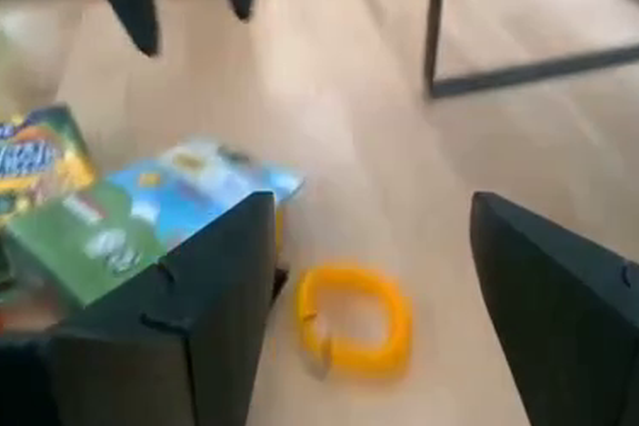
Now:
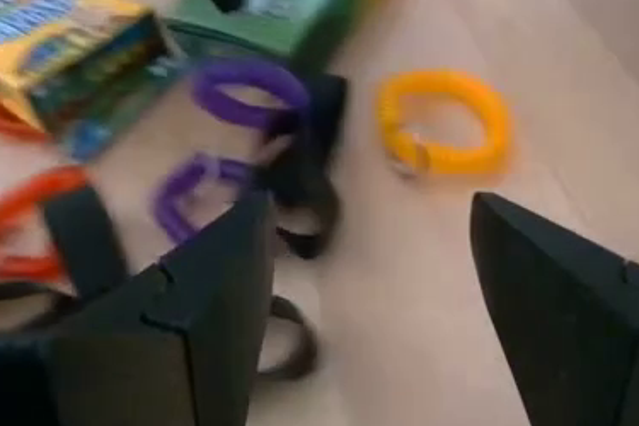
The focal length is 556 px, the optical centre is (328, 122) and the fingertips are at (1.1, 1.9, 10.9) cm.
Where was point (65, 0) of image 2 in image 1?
[48, 154]
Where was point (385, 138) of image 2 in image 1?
[301, 329]
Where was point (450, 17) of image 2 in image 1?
[373, 215]
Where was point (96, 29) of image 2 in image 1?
[43, 200]
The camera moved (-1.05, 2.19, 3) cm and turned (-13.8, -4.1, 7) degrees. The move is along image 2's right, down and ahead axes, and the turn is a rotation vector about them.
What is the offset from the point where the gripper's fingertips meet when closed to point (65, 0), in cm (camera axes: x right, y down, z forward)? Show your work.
In image 1: (48, 154)
Lens distortion: small
With the camera's turn undone = (48, 154) rotated by (13.8, 4.1, -7) degrees = (92, 51)
Shift in y = 51 − 0 = 51 px
Pixels from centre = 51 − 122 = -71 px
Depth = (focal length × move down − pixels from centre × move ahead) ÷ shift = (556 × 2.19 − (-71) × 3) ÷ 51 = (1217.64 − (-213)) ÷ 51 = 1430.64 ÷ 51 = 28.1 cm
Right of the camera = (x − centre x) × depth ÷ focal length = (65 − 328) × 28.1 ÷ 556 = -13.3 cm
Down from the camera = (y − centre y) × depth ÷ focal length = (0 − 122) × 28.1 ÷ 556 = -6.2 cm
Offset = (right, down, depth) − fingertips = (-13.3, -6.2, 28.1) − (1.1, 1.9, 10.9) = (-14.4, -8.1, 17.2) cm
If I closed now, would that point be between the fingertips? no
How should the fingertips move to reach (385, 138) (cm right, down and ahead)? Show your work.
In image 1: (301, 329)
Lens distortion: small
With the camera's turn undone = (301, 329) rotated by (13.8, 4.1, -7) degrees = (357, 186)
Shift in y = 186 − 138 = 48 px
Pixels from centre = 186 − 122 = 64 px
Depth = (focal length × move down − pixels from centre × move ahead) ÷ shift = (556 × 2.19 − 64 × 3) ÷ 48 = (1217.64 − 192) ÷ 48 = 1025.64 ÷ 48 = 21.4 cm
Right of the camera = (x − centre x) × depth ÷ focal length = (385 − 328) × 21.4 ÷ 556 = 2.2 cm
Down from the camera = (y − centre y) × depth ÷ focal length = (138 − 122) × 21.4 ÷ 556 = 0.6 cm
Offset = (right, down, depth) − fingertips = (2.2, 0.6, 21.4) − (1.1, 1.9, 10.9) = (1.1, -1.3, 10.5) cm
If I closed now, would that point be between the fingertips? no
